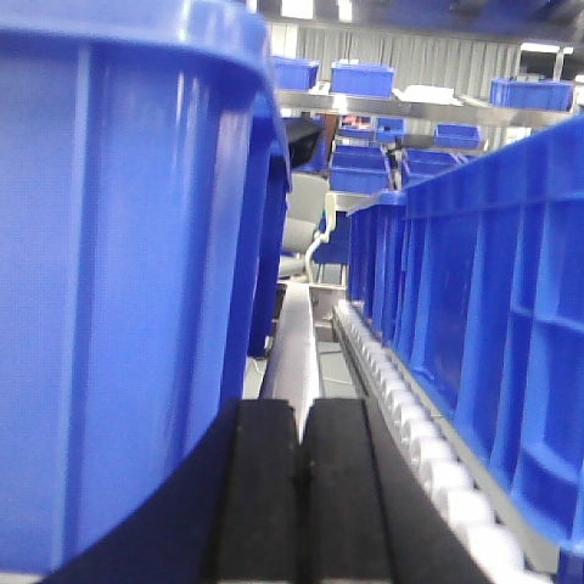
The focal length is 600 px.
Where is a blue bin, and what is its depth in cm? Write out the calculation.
Location: (544, 337)
Endpoints: (545, 132), (545, 533)
Size in the image = 533 - 132 = 401 px
Physical size ~ 15.8 cm
Distance from the camera = focal length * physical size / size in the image = 600 * 15.8 / 401 = 23.6 cm
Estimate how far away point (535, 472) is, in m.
0.24
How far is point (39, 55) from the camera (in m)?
0.16
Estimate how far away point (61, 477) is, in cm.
18.6
